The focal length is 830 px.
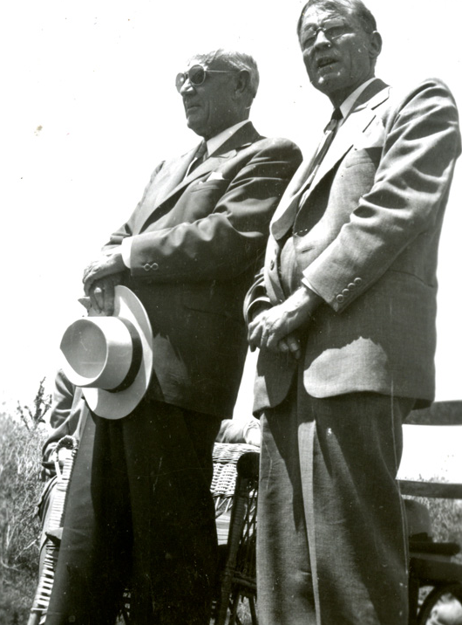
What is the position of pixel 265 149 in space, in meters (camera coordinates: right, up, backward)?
(0.12, 0.57, -2.91)

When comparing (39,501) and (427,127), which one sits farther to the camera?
(39,501)

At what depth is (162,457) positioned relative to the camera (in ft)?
8.85

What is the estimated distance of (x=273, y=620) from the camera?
238cm

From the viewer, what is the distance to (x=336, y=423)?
229 cm

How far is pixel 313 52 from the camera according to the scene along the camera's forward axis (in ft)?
8.74

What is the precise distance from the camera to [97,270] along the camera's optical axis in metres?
2.92

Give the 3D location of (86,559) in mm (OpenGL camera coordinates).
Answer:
(-466, -798, -2716)

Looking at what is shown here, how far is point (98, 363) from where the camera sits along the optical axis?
2.80 meters

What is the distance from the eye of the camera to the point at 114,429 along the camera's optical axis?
2.80m

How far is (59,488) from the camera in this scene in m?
3.01

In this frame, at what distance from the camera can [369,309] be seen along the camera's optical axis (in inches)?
91.2

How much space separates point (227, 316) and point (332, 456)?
28.2 inches

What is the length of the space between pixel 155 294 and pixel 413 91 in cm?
106

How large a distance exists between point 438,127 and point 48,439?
6.10ft

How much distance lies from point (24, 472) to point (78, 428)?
13.7 inches

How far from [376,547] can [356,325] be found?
60cm

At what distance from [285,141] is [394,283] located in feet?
2.75

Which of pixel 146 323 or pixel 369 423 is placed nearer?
pixel 369 423

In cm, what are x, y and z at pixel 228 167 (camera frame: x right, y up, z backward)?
(-1, 51, -292)

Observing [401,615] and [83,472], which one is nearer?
[401,615]
